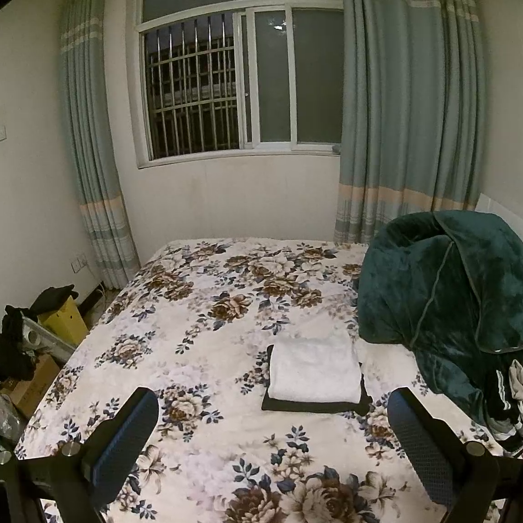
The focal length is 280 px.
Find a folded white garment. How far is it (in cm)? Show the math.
Position in the image: (313, 371)
Edge pixels: (269, 366), (359, 368)
Size in the image = sqrt((359 - 269)^2 + (368 - 366)^2) = 90 px
Physical size: about 19.7 cm
Depth = focal length * physical size / size in the image = 280 * 19.7 / 90 = 61.3 cm
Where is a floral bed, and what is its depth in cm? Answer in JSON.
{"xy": [224, 326], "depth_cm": 81.1}
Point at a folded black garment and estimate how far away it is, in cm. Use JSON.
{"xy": [315, 406], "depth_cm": 57.1}
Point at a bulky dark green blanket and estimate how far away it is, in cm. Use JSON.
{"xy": [452, 303], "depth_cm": 64.3}
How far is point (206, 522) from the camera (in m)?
0.375
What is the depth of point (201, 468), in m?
0.469
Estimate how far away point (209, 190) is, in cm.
132.9
